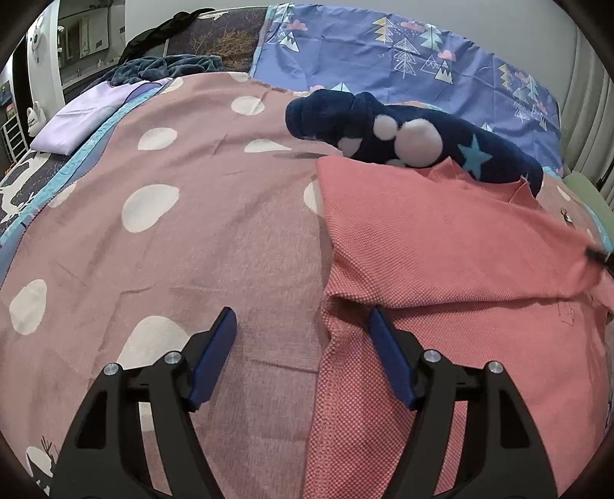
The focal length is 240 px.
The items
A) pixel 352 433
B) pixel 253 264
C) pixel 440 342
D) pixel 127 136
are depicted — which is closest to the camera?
pixel 352 433

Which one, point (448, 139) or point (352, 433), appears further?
point (448, 139)

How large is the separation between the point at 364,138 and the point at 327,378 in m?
0.24

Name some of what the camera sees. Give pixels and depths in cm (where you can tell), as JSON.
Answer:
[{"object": "lilac folded cloth", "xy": [88, 115]}, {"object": "navy fleece garment", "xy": [407, 134], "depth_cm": 22.2}, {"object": "blue patterned pillow", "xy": [403, 61], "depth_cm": 60.6}, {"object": "salmon-pink knit garment", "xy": [441, 253], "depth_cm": 13.1}, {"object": "pink dotted bedspread", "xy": [173, 230], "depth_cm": 16.2}]

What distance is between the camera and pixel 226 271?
0.457ft

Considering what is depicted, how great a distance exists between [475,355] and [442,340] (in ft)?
0.08

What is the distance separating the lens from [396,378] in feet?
0.24

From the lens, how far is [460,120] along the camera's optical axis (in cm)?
21.4

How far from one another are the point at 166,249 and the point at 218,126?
0.27 m

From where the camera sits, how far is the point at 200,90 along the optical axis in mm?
358

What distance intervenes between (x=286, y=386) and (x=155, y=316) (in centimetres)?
8.1

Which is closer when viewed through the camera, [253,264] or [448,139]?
[253,264]

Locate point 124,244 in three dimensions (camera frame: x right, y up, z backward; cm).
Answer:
(-14.7, 0.3, -14.9)

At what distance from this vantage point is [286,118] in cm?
24.0

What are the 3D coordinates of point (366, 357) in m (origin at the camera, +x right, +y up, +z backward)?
(0.028, -0.050, -0.097)

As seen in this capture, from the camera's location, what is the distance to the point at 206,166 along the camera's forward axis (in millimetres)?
243

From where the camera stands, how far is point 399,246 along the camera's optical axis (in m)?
0.13

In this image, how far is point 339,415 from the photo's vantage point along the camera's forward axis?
80 mm
